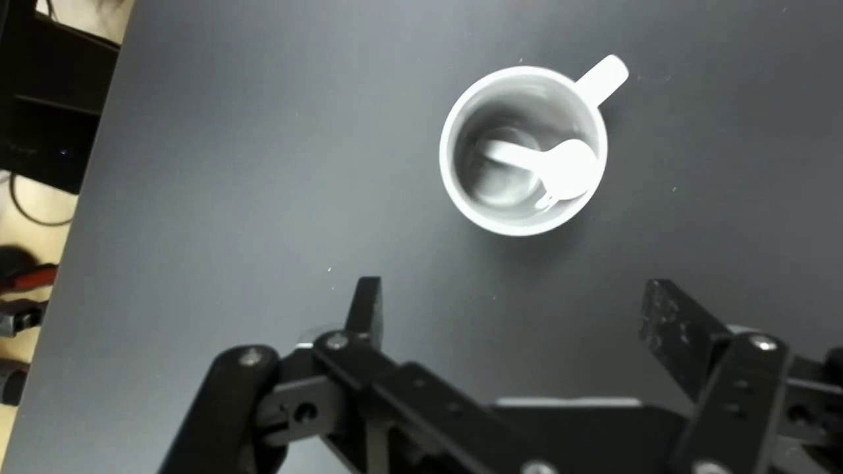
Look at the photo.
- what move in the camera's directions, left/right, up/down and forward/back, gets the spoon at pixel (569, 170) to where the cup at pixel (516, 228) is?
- 2.9 cm to the left, 3.1 cm down, 0.4 cm back.
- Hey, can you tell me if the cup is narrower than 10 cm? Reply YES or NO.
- YES.
